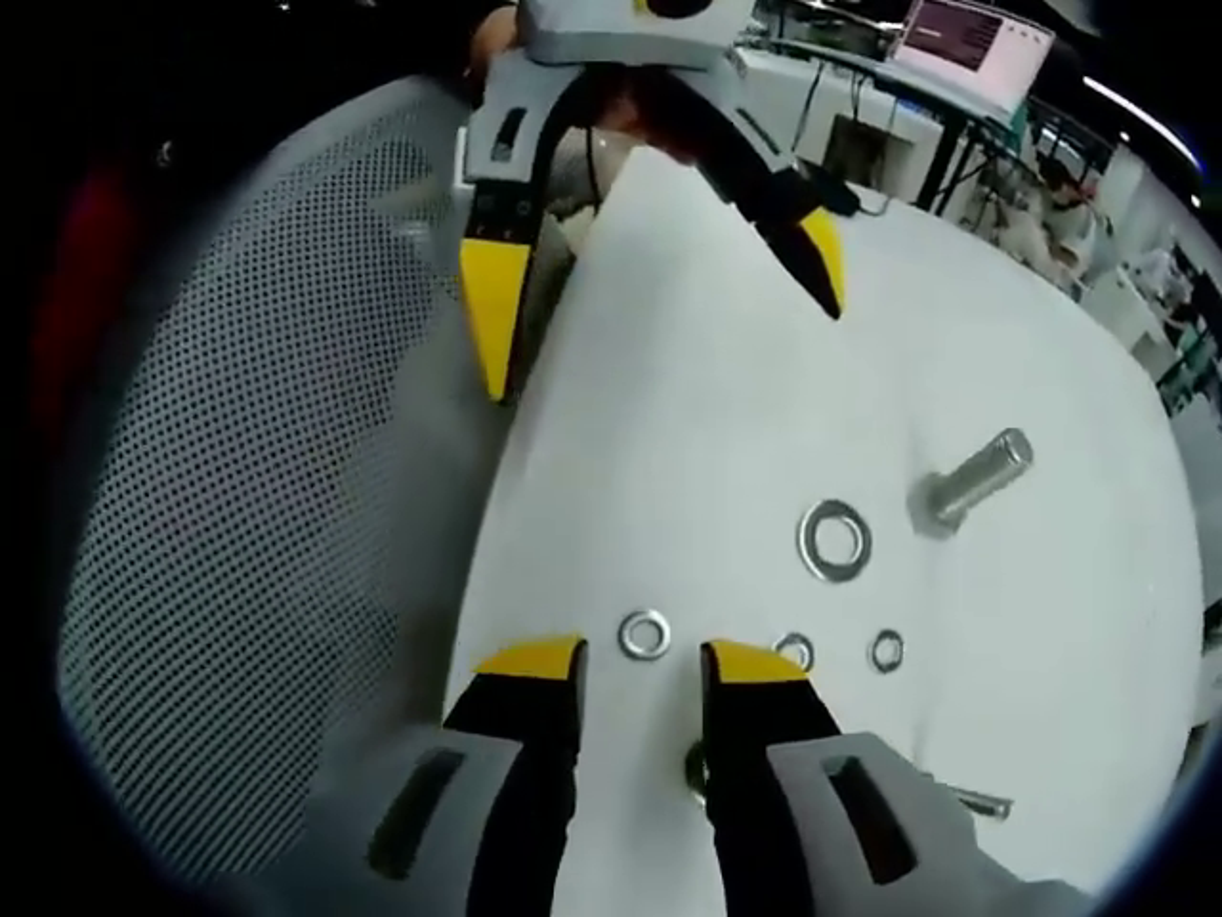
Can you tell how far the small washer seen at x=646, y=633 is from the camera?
5.5in

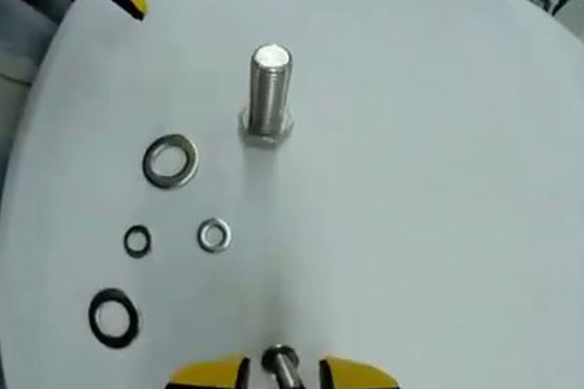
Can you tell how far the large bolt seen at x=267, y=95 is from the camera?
5.3in

